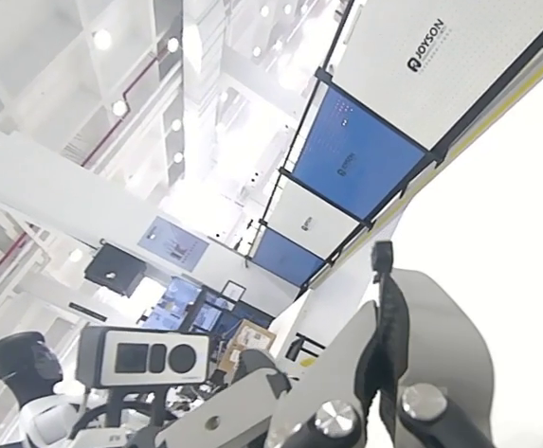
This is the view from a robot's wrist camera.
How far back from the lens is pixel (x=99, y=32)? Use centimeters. 505.9 centimeters
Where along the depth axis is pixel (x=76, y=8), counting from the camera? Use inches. 189.4 inches
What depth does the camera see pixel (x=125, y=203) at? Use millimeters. 4165 millimeters
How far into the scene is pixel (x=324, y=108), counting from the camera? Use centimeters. 287.1 centimeters
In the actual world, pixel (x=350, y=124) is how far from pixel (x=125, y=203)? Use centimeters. 215.1 centimeters
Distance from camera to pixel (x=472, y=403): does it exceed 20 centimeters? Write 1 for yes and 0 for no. 0
